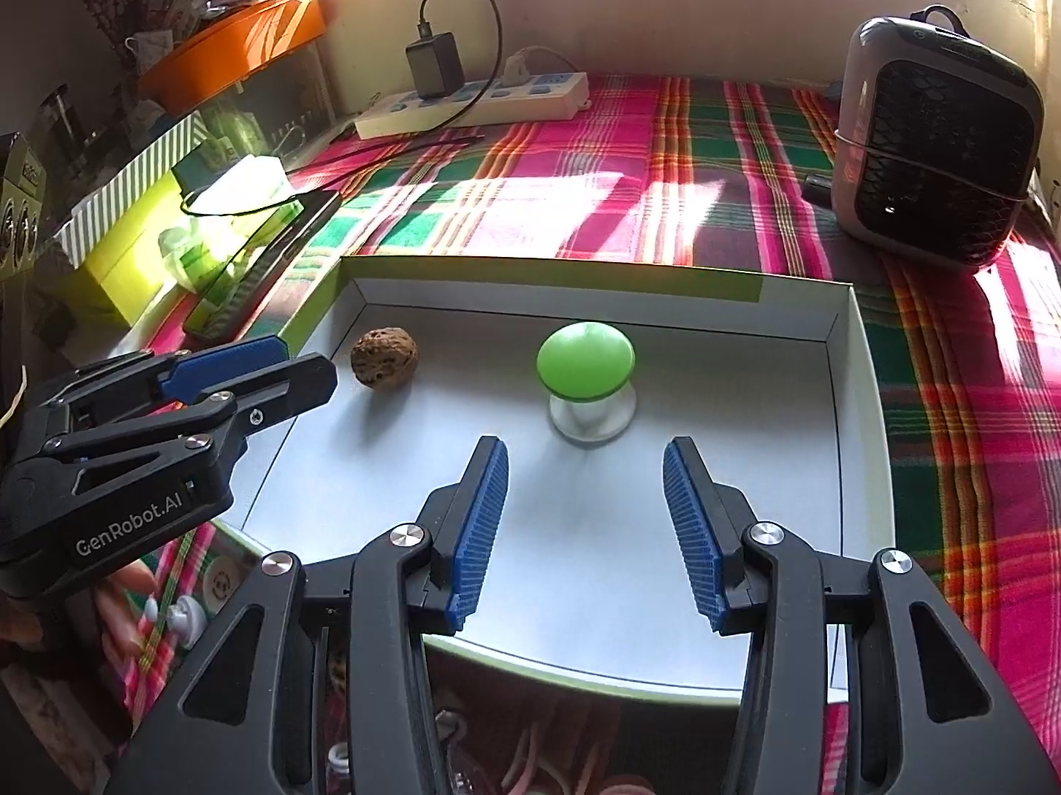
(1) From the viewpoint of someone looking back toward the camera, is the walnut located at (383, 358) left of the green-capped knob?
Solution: no
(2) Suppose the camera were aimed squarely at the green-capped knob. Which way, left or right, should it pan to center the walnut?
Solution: left
